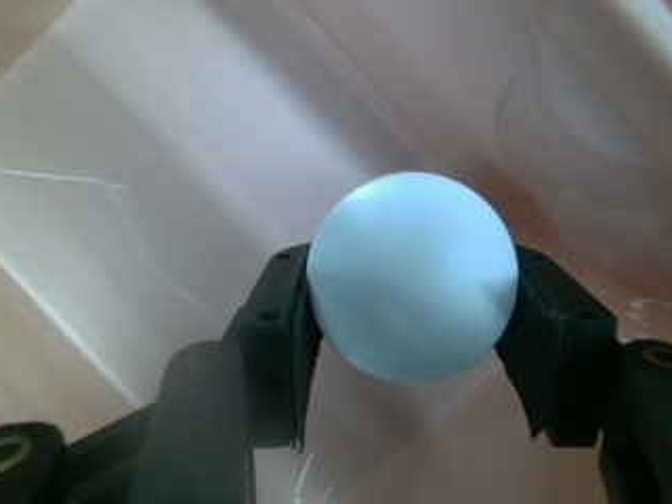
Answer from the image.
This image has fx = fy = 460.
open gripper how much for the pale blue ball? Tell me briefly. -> Roughly 1.5 inches.
